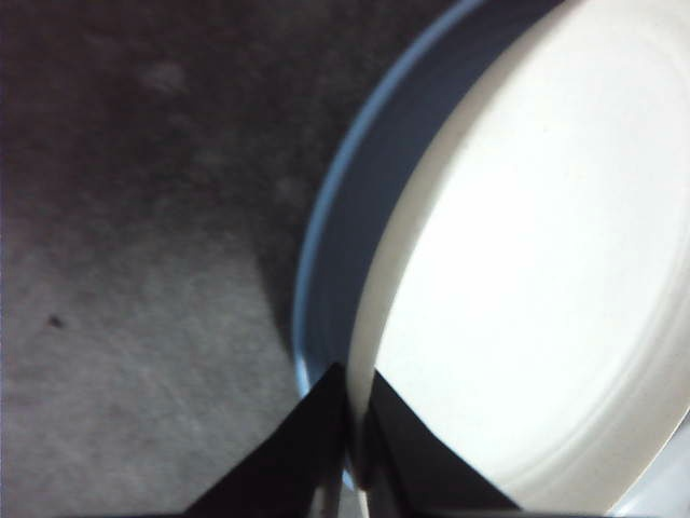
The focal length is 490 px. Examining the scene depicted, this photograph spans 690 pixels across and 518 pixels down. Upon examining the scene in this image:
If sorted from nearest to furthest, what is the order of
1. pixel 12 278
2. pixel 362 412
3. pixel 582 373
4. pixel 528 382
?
pixel 362 412, pixel 12 278, pixel 528 382, pixel 582 373

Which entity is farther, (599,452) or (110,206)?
(599,452)

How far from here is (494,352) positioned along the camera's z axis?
0.158m

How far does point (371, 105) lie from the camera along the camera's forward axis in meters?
0.146

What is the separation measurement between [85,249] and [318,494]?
88 mm

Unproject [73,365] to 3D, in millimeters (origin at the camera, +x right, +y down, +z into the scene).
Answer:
(-77, 29, 135)

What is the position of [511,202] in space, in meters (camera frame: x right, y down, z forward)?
(0.041, -0.015, 0.128)

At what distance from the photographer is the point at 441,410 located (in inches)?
5.92

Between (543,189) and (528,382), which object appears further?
(528,382)

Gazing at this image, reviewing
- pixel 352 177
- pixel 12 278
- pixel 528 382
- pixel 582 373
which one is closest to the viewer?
pixel 12 278

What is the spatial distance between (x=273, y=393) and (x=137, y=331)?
0.051 metres

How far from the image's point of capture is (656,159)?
15.7cm

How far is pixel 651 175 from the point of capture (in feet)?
0.529

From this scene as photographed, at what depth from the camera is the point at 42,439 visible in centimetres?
13.8

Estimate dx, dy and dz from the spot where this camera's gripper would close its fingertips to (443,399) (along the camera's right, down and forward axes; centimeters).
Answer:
(2.7, 1.3, 2.6)

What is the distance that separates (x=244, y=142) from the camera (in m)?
0.135

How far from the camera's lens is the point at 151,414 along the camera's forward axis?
0.494 ft

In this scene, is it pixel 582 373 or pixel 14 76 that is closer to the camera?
pixel 14 76

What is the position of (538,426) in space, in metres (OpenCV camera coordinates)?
(0.074, 0.067, 0.196)

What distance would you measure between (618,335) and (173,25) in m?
0.197

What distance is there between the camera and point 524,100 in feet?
0.359

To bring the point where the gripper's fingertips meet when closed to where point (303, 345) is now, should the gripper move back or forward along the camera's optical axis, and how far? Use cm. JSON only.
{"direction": "forward", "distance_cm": 4.2}

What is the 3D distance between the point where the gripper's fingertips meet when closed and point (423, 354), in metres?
0.022

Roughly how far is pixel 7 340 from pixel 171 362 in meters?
0.042

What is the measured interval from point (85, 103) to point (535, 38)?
100 millimetres

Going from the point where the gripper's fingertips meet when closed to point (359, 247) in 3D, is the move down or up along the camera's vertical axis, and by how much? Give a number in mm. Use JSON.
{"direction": "up", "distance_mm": 33}

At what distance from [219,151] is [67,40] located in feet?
0.135
